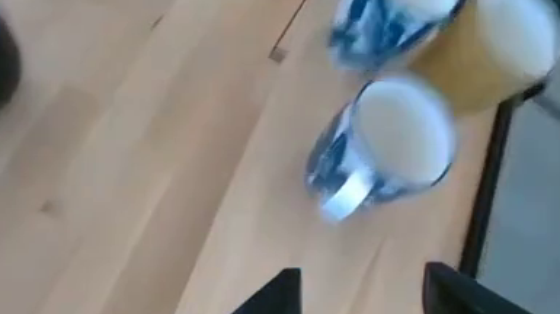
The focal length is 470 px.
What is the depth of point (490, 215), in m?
0.49
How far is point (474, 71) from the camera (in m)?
0.40
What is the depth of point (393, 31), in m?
0.39
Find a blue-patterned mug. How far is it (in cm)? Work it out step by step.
Location: (383, 151)
Edges: (359, 95), (396, 198)
Apparent span = √((396 − 359)² + (198 − 95)²) = 109 px
Physical span ≈ 7.7 cm
Depth = focal length × physical span ÷ apparent span = 470 × 7.7 ÷ 109 = 33.2 cm
